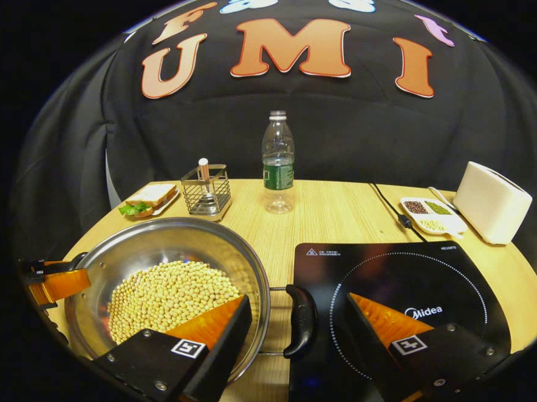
**How wide is the bottle at [278, 137] where the fingers would close on it?
1. 10 cm
2. 6 cm**
2.

